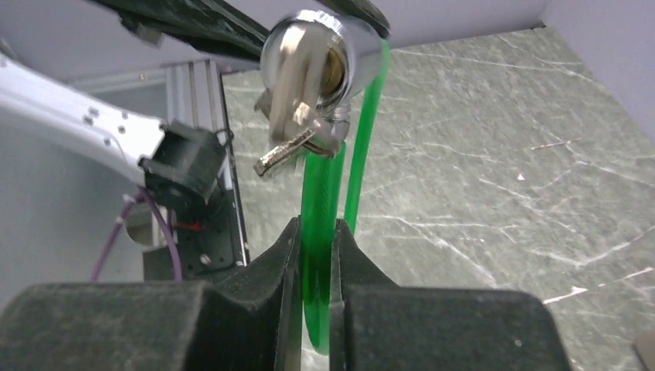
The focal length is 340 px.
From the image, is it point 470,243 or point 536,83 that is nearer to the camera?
point 470,243

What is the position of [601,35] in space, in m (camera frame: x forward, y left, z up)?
(0.627, -0.506, 0.280)

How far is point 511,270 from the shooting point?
45.9cm

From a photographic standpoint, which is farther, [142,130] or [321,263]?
[142,130]

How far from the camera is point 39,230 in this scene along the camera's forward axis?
0.450 m

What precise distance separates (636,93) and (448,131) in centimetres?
35.1

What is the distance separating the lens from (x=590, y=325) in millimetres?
429

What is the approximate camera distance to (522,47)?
0.684 m

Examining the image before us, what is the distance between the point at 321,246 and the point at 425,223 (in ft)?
1.308

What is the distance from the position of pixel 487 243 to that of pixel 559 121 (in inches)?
11.50

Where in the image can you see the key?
(297, 127)

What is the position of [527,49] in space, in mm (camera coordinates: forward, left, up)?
(681, -397, 275)

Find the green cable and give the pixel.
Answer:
(320,201)

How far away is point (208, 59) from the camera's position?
24.40 inches

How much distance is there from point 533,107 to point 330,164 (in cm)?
63.6

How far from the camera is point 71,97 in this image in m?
0.327

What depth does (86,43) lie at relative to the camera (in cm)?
54.0

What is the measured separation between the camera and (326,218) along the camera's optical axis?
4.32 inches

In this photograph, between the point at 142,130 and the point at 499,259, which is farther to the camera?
the point at 499,259
